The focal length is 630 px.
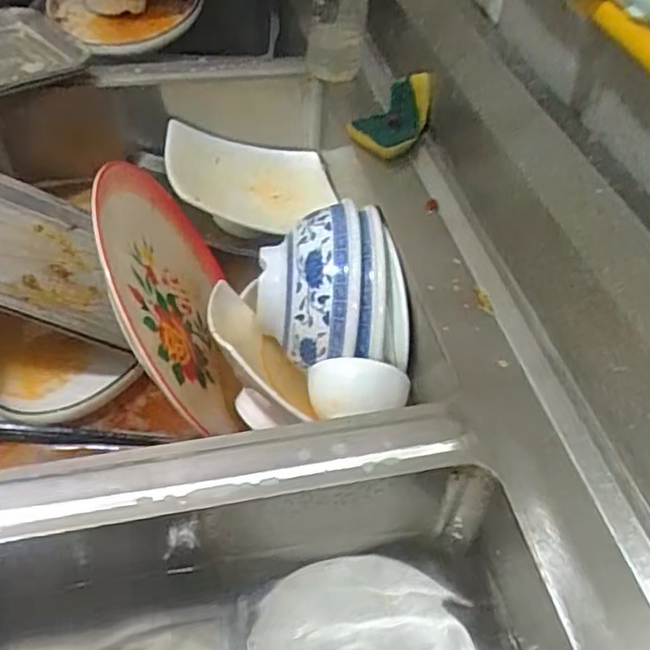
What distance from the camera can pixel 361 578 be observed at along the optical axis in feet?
1.571

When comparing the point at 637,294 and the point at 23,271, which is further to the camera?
the point at 23,271

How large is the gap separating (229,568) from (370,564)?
109 mm

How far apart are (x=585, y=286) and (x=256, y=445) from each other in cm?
25.0

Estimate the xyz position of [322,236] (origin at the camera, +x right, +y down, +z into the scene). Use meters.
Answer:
(-0.003, -0.079, 0.559)

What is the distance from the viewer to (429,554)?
1.647ft

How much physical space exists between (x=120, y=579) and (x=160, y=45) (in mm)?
766

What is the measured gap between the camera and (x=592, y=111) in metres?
0.470

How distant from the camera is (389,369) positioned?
55.2cm

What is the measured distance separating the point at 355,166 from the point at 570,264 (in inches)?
16.31

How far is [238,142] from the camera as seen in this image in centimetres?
82.2

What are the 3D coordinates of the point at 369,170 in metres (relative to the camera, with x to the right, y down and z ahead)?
(0.056, -0.195, 0.789)

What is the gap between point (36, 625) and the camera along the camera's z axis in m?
0.446

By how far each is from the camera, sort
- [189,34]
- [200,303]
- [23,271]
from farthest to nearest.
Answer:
[189,34]
[200,303]
[23,271]

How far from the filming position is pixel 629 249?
15.34 inches

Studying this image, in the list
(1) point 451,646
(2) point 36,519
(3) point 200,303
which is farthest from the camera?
(3) point 200,303

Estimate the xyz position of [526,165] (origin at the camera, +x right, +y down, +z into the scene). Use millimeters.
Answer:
(161, -128, 501)

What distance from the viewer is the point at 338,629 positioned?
0.453m

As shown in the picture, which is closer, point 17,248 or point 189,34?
point 17,248

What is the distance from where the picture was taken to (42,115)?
27.92 inches

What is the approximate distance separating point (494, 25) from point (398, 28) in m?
0.178

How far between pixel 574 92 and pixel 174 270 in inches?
15.16
